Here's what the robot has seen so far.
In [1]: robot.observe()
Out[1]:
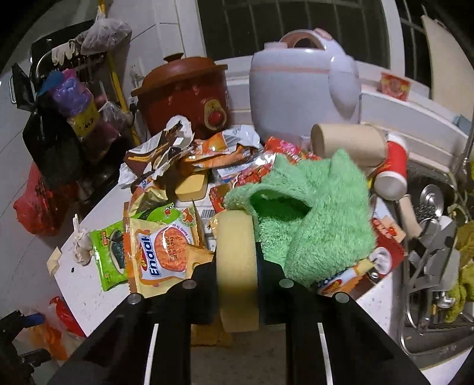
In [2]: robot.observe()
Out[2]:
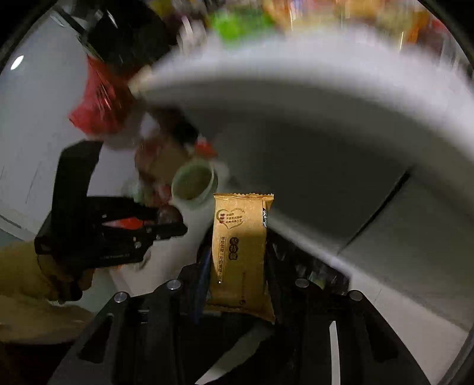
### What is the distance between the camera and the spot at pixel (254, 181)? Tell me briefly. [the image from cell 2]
Roughly 0.488 meters.

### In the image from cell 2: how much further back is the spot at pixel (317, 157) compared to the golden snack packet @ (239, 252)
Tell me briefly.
Estimated 0.099 meters.

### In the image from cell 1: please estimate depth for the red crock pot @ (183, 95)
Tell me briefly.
Estimated at 0.289 meters.

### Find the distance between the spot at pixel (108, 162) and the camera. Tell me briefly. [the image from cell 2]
Somewhere near 1.026 meters.

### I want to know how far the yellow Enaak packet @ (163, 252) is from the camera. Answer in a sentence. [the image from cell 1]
The depth is 0.156 meters.

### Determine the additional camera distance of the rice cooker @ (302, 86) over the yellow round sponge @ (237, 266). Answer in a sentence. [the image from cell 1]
It's 0.108 meters deeper.

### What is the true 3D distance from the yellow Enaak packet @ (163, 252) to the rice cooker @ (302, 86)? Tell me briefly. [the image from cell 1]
0.257 meters or so.

